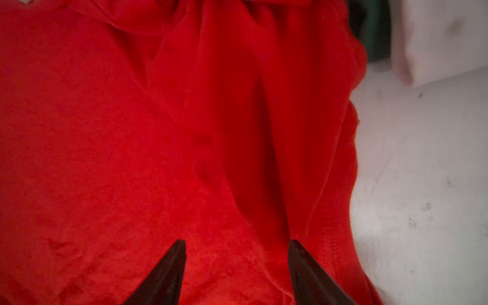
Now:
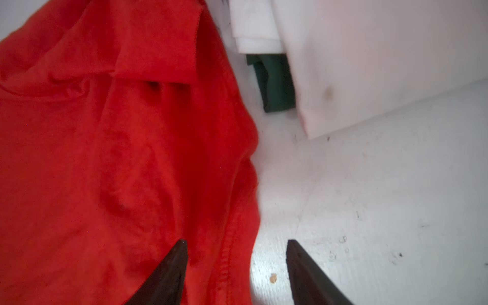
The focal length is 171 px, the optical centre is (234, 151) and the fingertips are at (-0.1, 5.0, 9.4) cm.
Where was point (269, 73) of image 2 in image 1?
[367, 11]
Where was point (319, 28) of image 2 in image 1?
out of view
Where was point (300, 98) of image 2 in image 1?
[410, 37]
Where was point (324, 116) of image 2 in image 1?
[441, 56]
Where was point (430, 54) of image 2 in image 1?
out of view
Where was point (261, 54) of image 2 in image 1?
out of view
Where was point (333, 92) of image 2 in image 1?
[461, 25]
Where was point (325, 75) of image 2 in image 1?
[454, 7]
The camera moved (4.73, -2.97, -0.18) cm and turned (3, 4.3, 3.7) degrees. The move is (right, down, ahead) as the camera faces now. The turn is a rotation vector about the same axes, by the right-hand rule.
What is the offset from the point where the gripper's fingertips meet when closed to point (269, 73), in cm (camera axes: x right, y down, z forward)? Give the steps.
Match in image 1: (367, 11)
Lens distortion: small
With the camera's turn undone = (367, 11) rotated by (-3, -4.3, -3.7) degrees = (335, 25)
Shift in x = 335 - 269 = 66 px
Pixels from centre = 335 - 234 = 101 px
Depth = (focal length × move right - pixels from centre × move ahead) / shift = (171 × 4.73 - 101 × (-0.18)) / 66 = (808.83 - (-18.18)) / 66 = 827.01 / 66 = 12.5 cm
Right of the camera ≈ 2.5 cm
Down from the camera ≈ -5.4 cm
From the fingertips = (right, down, depth) - fingertips = (2.5, -5.4, 12.5) - (-0.1, 5.0, 9.4) = (2.6, -10.4, 3.1) cm
Between the fingers? no
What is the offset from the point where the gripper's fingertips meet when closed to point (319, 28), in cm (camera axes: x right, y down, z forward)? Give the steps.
Match in image 1: out of view, so can't triangulate
Depth ≈ 10.2 cm
Right of the camera ≈ 5.1 cm
Down from the camera ≈ -6.9 cm
From the fingertips = (right, down, depth) - fingertips = (5.1, -6.9, 10.2) - (-0.1, 5.0, 9.4) = (5.2, -11.9, 0.8) cm
Between the fingers? no
